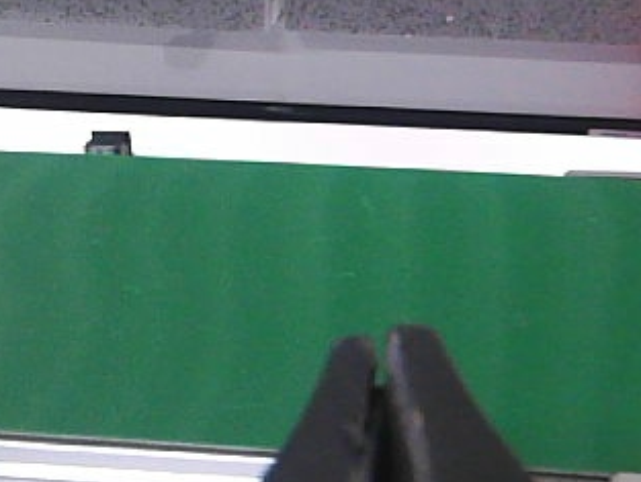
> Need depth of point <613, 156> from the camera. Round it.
Close to 53cm.
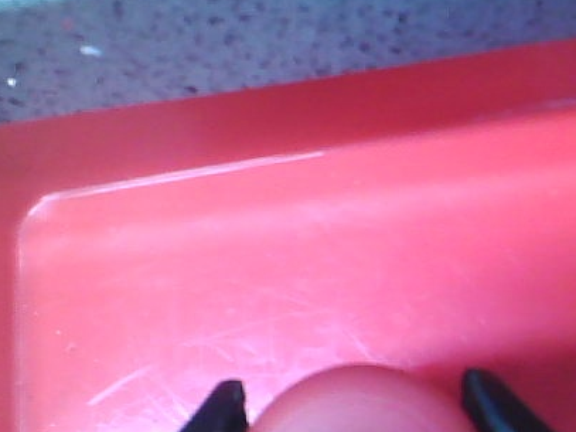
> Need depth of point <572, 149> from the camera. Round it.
Close to 18cm.
